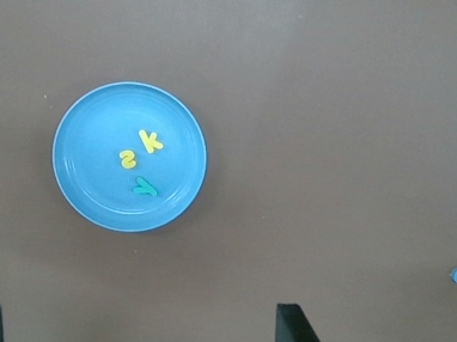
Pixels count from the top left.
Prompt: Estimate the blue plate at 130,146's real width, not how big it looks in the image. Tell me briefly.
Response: The estimated width of the blue plate at 130,146 is 19.8 centimeters.

